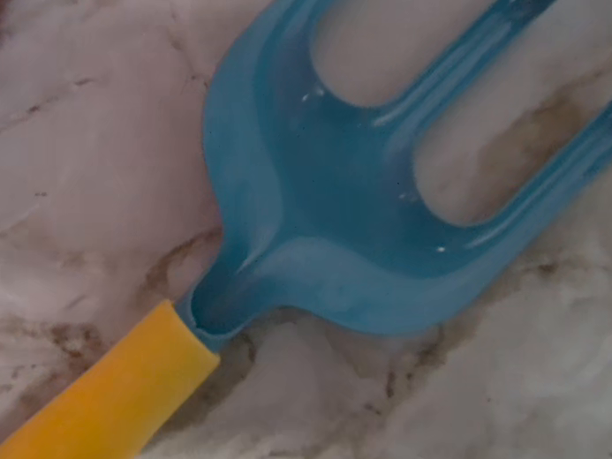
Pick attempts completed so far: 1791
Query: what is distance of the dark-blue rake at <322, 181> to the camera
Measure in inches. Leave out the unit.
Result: 4.9
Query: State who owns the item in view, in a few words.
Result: Can't tell from the photo.
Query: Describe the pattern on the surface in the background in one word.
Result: Marbled
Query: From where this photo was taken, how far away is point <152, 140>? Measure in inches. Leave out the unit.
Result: 5.1
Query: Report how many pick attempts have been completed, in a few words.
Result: 1791 pick attempts
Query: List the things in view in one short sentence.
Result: A blue pronged tool with a yellow handle lies on a marble-patterned surface.
